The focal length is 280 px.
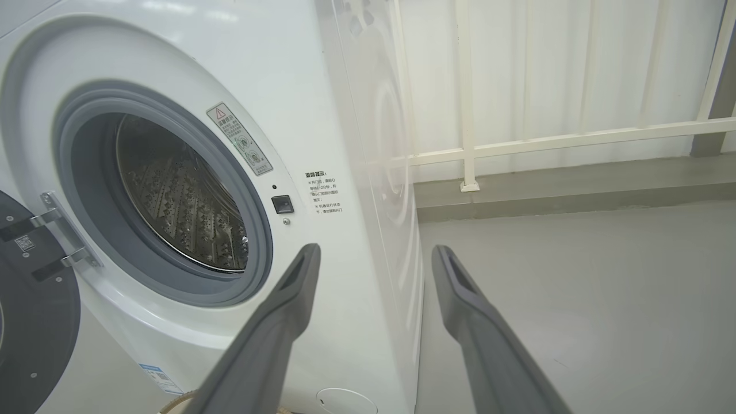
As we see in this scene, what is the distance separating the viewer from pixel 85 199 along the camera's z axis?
393mm

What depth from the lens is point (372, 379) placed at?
1.347ft

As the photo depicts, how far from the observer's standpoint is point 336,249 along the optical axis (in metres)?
0.308

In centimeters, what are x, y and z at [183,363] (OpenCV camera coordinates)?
(-34.4, 29.2, 51.8)

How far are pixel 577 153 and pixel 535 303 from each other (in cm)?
69.7

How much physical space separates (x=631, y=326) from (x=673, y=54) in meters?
0.809

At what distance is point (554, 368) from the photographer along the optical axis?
516mm

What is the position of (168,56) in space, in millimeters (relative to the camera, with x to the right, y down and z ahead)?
(-188, -144, 259)

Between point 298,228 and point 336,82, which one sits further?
point 298,228

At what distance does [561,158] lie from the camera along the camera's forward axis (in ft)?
3.473

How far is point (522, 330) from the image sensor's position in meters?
0.601

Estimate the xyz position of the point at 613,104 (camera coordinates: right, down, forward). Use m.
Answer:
(0.805, -0.339, 0.880)

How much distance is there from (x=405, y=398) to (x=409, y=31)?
3.206 ft

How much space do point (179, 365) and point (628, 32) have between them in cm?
142.5

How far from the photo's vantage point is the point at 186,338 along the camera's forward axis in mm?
474

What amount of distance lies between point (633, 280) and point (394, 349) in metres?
0.660

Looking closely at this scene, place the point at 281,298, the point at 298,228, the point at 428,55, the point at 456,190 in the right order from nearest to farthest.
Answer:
the point at 281,298 < the point at 298,228 < the point at 428,55 < the point at 456,190

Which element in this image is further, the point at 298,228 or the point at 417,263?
the point at 417,263

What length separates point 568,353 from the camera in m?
0.534

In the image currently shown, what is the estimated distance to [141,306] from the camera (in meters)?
0.476

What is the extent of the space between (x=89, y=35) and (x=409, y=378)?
1.950 feet

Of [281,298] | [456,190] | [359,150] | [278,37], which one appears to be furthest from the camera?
[456,190]
